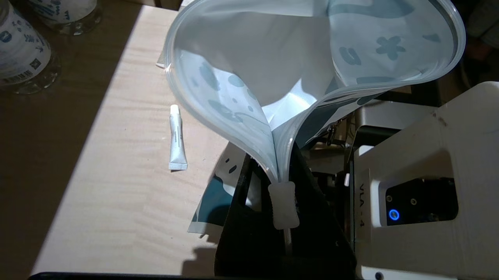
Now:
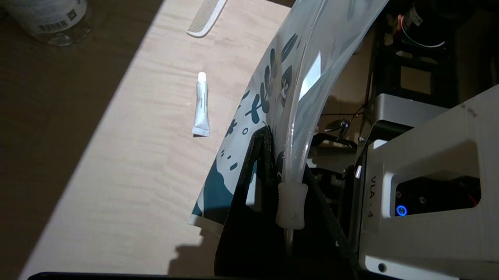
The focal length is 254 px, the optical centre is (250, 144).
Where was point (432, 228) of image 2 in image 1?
[418, 239]
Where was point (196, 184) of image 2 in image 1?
[178, 219]
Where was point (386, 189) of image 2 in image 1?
[374, 197]
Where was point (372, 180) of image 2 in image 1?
[360, 188]
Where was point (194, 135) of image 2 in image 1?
[171, 170]
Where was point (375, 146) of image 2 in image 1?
[360, 152]
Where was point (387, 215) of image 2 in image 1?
[377, 224]
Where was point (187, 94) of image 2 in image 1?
[161, 128]
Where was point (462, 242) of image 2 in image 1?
[446, 255]
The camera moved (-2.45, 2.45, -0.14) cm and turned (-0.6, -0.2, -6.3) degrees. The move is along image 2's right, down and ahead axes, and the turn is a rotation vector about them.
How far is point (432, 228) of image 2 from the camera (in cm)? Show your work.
Same point in image 1: (418, 239)
Lens distortion: small
With the camera's turn undone = (418, 239) rotated by (0.6, 0.2, 6.3) degrees = (407, 254)
Parallax in y = 254 - 228 = 26 px
Pixels from centre = 254 - 144 = 110 px
Depth = (focal length * move down - pixels from centre * move ahead) / parallax = (254 * 2.45 - 110 * (-0.14)) / 26 = (622.3 - (-15.4)) / 26 = 637.7 / 26 = 24.5 cm
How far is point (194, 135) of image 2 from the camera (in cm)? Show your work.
Same point in image 1: (171, 170)
Lens distortion: small
With the camera's turn undone = (171, 170) rotated by (0.6, 0.2, 6.3) degrees = (170, 159)
Parallax in x = 170 - 194 = -24 px
Pixels from centre = 170 - 250 = -80 px
Depth = (focal length * move right - pixels from centre * move ahead) / parallax = (254 * (-2.45) - (-80) * (-0.14)) / (-24) = (-622.3 - 11.2) / (-24) = -633.5 / (-24) = 26.4 cm
